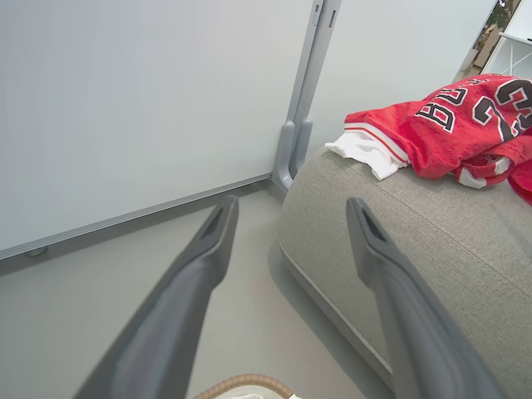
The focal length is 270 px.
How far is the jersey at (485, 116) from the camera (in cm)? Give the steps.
True size ≈ 14.3 cm
Opposite edges: (467, 185), (497, 74)
Size in pixels = √((497 − 467)² + (185 − 74)²) = 115 px
Depth = focal length × true size ÷ size in pixels = 270 × 14.3 ÷ 115 = 33.6 cm
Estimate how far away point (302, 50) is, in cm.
60.3
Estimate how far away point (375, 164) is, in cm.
37.6
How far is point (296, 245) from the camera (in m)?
0.48
